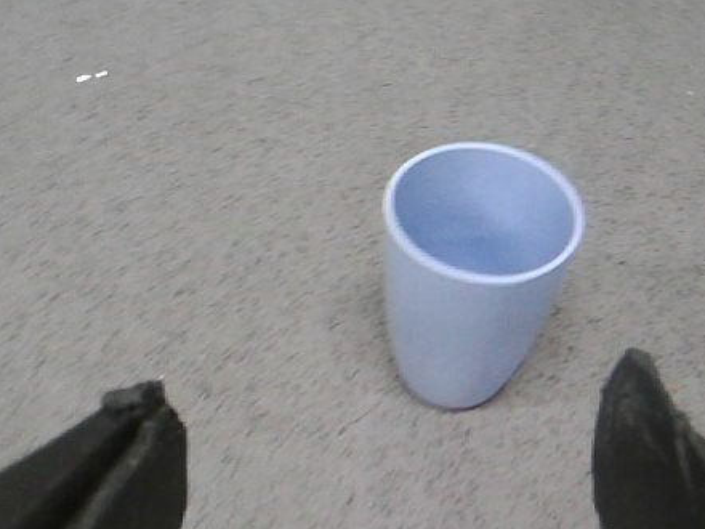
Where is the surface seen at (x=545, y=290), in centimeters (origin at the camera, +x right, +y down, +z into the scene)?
(7.3, 1.0, 29.2)

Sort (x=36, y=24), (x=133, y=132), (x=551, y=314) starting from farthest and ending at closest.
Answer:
1. (x=36, y=24)
2. (x=133, y=132)
3. (x=551, y=314)

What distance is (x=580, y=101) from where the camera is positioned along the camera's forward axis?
0.537 metres

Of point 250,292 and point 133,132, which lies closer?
point 250,292

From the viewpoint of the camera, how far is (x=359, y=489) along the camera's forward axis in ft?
1.109

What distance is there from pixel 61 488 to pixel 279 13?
22.17 inches

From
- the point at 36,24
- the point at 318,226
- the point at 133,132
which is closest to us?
the point at 318,226

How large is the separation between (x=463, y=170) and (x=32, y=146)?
11.21 inches

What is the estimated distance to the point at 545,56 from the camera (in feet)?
1.886

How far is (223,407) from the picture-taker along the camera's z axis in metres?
0.365

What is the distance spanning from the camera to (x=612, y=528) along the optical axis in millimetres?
106

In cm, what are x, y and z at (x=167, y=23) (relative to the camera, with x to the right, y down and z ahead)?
(-13.4, -17.6, 58.9)

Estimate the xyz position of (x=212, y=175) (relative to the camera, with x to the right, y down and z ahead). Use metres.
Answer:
(-0.083, -0.053, 0.475)

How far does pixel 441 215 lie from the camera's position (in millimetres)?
349

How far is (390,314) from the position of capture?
33.8cm

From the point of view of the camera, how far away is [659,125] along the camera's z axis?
1.707 feet

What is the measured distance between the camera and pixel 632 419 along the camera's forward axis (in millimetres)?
102

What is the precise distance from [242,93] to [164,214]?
12.2cm

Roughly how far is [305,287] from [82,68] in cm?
24.9

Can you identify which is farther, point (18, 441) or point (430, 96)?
point (430, 96)

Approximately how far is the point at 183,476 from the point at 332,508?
23.1cm

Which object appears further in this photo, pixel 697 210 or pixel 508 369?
pixel 697 210

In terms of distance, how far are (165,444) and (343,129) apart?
420mm
